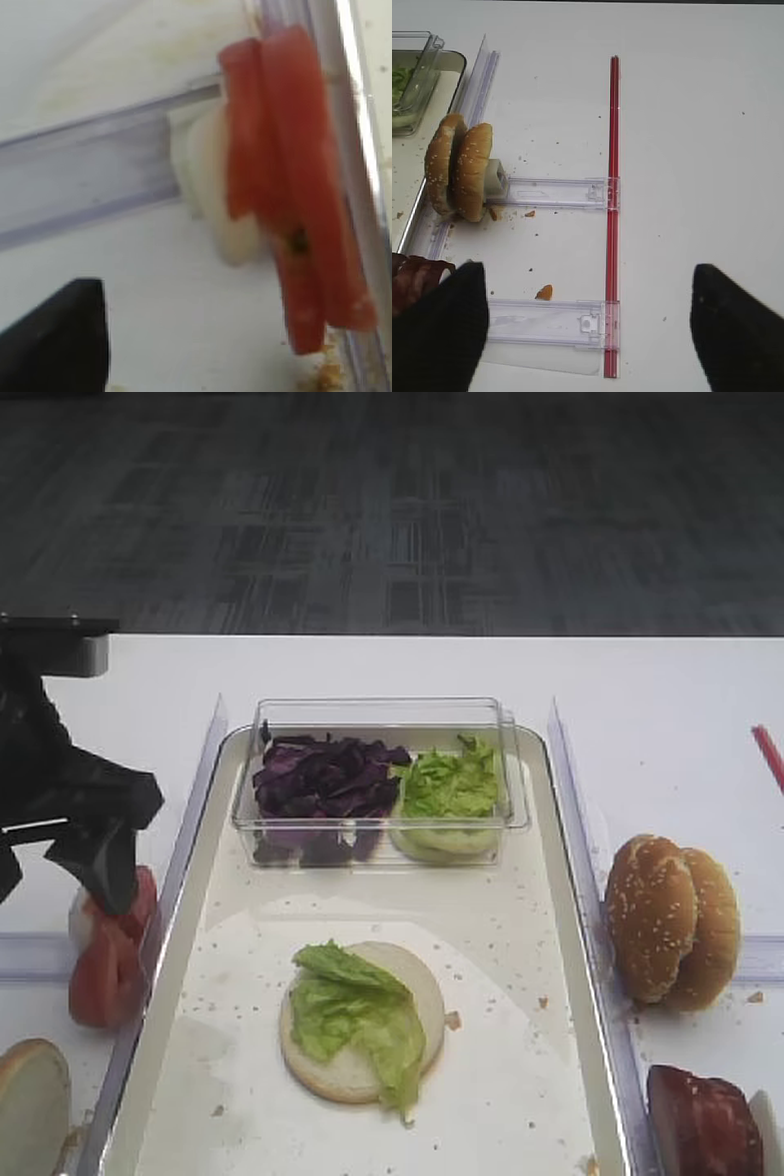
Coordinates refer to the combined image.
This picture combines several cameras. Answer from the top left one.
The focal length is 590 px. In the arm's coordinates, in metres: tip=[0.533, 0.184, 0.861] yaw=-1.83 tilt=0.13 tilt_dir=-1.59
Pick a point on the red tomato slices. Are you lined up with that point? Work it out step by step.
Red tomato slices: at (294, 234)
Spot straight below the gripper: (258, 252)
Gap right in the image ≈ 0.009 m
Gap up in the image ≈ 0.004 m
Image right, in the arm's axes = (cos(yaw), sin(yaw)) = (cos(-1.83), sin(-1.83)) = (-0.256, -0.967)
Image up, in the arm's axes = (-sin(yaw), cos(yaw)) = (0.967, -0.256)
Move = gap right × image right + gap up × image up = 0.009 × (-0.256, -0.967) + 0.004 × (0.967, -0.256) = (0.002, -0.010) m
Target = tip + move = (0.533, 0.184) + (0.002, -0.010) = (0.535, 0.174) m
Distance to move = √(0.002² + (-0.010)²) = 0.010 m
Lined up (within 0.02 m)? 0.010 < 0.02, so yes
